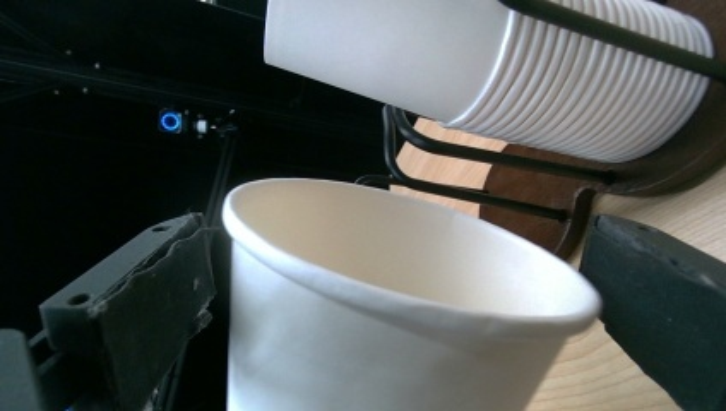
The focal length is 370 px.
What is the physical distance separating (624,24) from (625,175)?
77 mm

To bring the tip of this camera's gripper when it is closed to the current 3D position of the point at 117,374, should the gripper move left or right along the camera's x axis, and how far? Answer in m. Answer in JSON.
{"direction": "left", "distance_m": 0.045}

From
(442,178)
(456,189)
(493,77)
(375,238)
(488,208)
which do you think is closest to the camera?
(375,238)

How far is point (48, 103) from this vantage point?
4.051 ft

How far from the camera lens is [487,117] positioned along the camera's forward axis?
162 millimetres

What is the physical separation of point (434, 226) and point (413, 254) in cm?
1.0

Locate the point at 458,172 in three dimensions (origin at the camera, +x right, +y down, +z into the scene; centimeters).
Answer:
(10.4, -3.6, 40.1)

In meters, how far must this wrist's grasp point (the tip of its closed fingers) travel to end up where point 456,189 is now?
0.110

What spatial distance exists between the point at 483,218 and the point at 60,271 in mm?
1411

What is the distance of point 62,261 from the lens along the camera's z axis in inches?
47.36

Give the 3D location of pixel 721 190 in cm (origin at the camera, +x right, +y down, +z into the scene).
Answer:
(15.5, -0.6, 15.9)

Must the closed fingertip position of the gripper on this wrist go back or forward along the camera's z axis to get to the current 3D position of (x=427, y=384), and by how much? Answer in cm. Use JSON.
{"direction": "back", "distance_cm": 5.8}

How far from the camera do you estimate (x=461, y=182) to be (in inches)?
15.34

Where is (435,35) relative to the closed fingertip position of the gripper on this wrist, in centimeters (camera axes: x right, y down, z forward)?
(1.9, -7.0, 2.6)

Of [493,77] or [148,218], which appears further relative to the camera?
[148,218]

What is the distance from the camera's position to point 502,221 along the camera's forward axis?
287 millimetres

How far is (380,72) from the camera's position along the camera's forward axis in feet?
0.493

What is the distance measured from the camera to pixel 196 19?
1.194 metres

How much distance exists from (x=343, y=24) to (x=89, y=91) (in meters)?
1.487

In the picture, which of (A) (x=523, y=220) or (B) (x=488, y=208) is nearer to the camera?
(A) (x=523, y=220)

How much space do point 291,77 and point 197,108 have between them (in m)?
0.354

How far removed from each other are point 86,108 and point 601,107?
61.18 inches

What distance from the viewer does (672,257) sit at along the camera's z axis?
6.6 centimetres

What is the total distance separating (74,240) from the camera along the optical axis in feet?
3.998

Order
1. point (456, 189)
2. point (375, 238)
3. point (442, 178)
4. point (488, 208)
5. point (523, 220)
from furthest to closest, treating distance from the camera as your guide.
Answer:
point (442, 178)
point (488, 208)
point (523, 220)
point (456, 189)
point (375, 238)

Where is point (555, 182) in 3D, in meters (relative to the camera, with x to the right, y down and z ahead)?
(0.125, -0.015, 0.239)

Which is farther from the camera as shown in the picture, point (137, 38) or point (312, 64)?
point (137, 38)
